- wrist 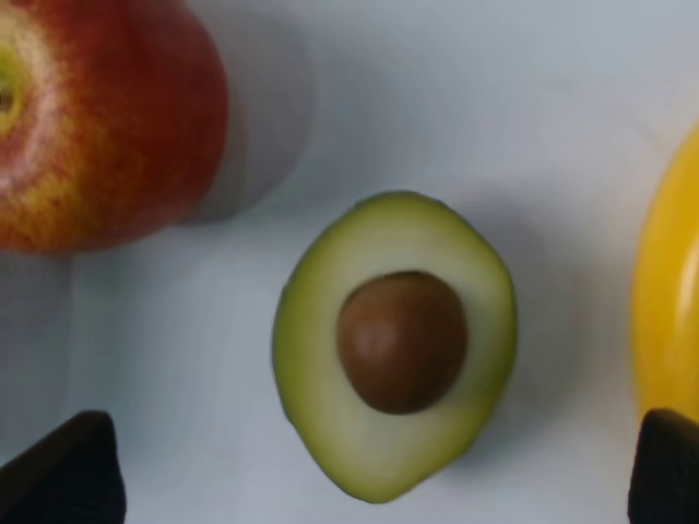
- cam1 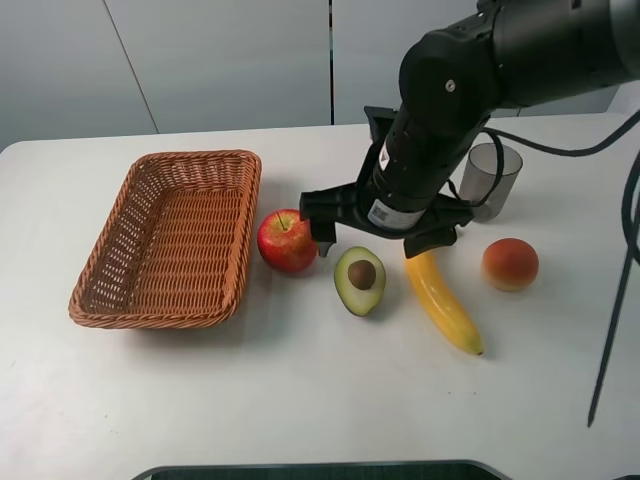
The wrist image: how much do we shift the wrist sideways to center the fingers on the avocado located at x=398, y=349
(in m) right by 0.010 m
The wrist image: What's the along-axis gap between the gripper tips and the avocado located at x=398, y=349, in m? 0.042 m
